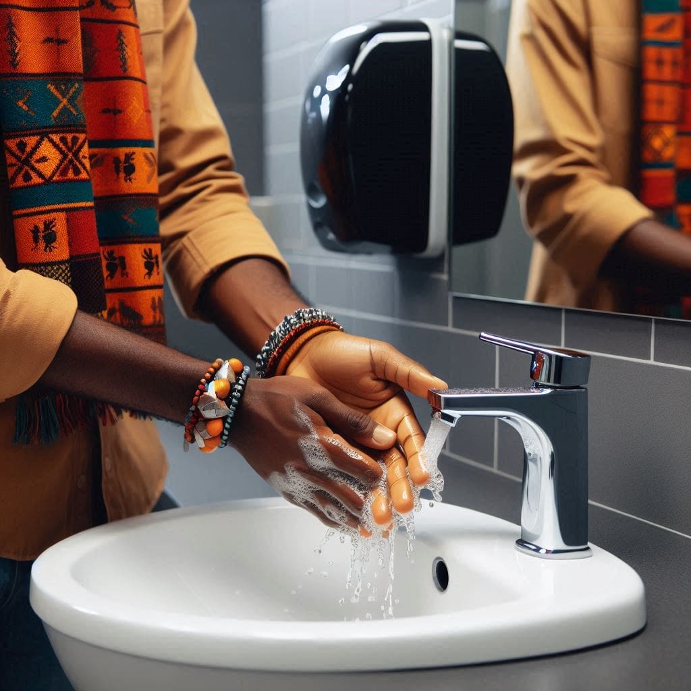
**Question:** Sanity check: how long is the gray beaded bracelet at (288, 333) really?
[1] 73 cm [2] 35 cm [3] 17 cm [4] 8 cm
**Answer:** 4

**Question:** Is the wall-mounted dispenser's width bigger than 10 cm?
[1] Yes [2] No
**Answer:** 1

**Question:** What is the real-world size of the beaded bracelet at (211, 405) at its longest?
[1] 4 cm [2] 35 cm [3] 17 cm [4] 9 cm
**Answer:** 4

